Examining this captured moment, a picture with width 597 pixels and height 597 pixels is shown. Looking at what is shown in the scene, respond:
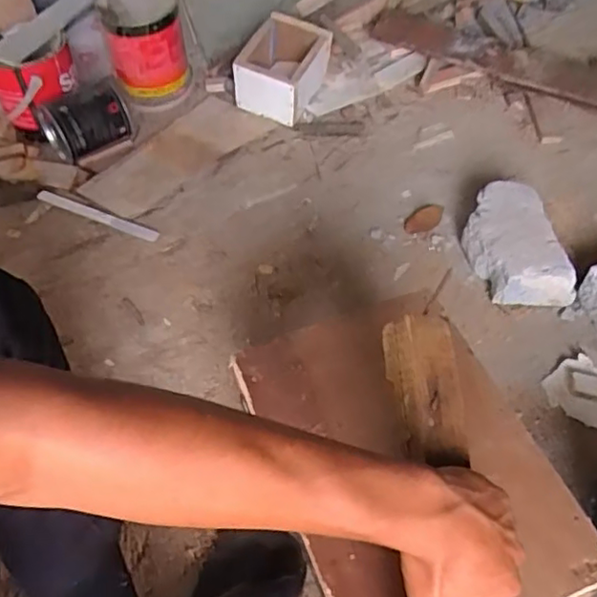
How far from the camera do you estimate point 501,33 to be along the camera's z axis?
1313mm

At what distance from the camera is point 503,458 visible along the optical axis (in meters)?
0.552

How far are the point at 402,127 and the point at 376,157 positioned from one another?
3.62 inches

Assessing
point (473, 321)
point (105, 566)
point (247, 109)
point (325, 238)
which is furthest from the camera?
point (247, 109)

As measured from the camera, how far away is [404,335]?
48.3 cm

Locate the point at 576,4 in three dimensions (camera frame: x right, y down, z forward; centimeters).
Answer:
(64.7, -68.4, 148.2)

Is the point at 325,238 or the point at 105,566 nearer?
the point at 105,566

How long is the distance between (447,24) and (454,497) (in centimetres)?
135.8

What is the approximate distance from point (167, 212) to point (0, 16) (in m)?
0.449

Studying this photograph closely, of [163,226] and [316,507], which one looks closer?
[316,507]

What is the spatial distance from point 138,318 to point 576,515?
623 millimetres

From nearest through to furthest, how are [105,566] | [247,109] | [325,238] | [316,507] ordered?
[316,507] < [105,566] < [325,238] < [247,109]

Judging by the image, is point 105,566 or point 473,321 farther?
point 473,321

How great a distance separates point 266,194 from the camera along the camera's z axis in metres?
1.095

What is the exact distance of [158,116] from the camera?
1218mm

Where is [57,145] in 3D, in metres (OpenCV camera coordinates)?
(-0.435, -0.275, 1.153)

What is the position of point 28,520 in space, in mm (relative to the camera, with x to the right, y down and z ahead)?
(-237, 195, 549)

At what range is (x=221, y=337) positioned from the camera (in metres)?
0.884

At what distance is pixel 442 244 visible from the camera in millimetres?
1014

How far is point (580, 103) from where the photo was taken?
3.866ft

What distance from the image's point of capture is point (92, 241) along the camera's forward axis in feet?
3.402

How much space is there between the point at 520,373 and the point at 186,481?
0.639 m

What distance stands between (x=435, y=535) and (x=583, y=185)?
0.857 meters
